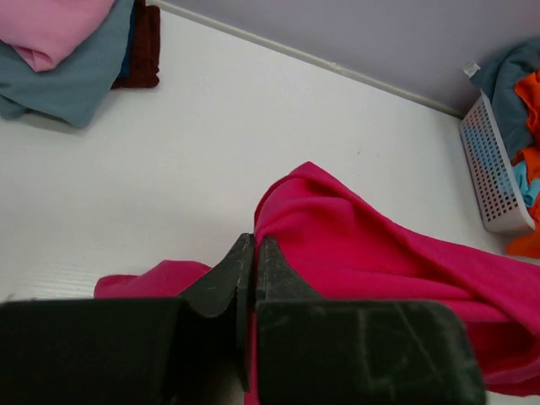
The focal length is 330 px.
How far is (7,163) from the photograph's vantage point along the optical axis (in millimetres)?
405

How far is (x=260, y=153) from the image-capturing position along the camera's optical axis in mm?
544

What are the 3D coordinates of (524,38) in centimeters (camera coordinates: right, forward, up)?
(48.5, 63.0, 32.5)

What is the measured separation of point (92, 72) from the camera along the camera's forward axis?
0.432 metres

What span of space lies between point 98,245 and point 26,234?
7.8cm

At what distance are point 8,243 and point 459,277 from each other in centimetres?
44.6

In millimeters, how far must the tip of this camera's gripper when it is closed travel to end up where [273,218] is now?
16

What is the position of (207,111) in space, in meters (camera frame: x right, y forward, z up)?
(-0.107, 0.541, 0.157)

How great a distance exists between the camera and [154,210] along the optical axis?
0.446 metres

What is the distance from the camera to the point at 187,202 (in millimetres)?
467

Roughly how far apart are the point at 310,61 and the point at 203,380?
72.2 centimetres

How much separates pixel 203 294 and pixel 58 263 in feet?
1.258

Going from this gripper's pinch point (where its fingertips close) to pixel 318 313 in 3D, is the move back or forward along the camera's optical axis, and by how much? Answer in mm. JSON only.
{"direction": "back", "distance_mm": 117}

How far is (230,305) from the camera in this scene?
73 mm

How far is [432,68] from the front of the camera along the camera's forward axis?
70.6 centimetres

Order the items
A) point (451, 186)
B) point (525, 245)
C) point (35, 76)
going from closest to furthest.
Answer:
point (35, 76), point (525, 245), point (451, 186)

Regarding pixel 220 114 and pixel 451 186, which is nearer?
pixel 220 114

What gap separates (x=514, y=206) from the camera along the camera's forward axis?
583 millimetres

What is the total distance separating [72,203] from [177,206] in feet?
0.424

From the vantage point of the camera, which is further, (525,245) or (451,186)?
(451,186)

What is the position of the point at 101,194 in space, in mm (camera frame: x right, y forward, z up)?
(-224, 430, 17)

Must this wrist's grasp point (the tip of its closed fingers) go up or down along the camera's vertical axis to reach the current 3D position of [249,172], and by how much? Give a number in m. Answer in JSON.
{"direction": "up", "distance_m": 0.071}

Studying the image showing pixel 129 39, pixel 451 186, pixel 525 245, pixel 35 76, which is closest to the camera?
pixel 35 76

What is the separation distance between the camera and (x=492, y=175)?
2.110 feet

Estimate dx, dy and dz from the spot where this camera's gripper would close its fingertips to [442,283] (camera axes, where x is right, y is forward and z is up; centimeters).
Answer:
(9.5, 2.1, -2.3)

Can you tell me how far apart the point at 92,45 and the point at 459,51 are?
67.0 cm

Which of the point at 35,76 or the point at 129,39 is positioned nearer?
the point at 35,76
